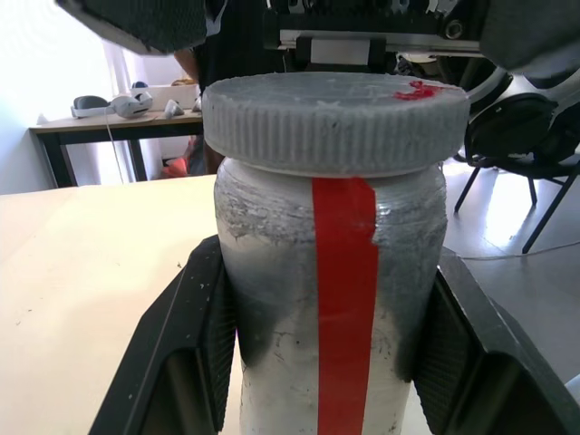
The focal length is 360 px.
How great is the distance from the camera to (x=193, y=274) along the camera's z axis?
7.2cm

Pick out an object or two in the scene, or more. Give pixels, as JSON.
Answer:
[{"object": "small clear cylindrical jar", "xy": [333, 298]}]

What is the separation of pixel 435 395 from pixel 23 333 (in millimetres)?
294

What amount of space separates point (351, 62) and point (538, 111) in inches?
8.65

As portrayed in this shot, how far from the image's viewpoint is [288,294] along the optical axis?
0.06 meters

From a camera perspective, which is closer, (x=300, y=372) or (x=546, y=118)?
(x=300, y=372)

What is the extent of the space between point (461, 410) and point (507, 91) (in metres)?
0.27

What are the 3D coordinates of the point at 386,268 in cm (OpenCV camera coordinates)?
(1.7, 0.9, 6.1)

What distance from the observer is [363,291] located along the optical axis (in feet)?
0.20

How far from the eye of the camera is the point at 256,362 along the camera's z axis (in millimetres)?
77

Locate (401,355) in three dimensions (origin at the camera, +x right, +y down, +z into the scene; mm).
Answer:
(23, 28, 71)

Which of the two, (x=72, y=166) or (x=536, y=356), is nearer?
(x=536, y=356)

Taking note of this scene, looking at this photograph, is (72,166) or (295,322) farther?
(72,166)

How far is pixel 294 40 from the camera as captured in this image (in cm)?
11.8

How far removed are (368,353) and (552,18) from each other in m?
0.08

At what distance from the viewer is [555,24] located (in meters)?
0.08

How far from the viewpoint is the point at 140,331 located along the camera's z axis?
0.206ft

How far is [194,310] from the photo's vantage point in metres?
0.06
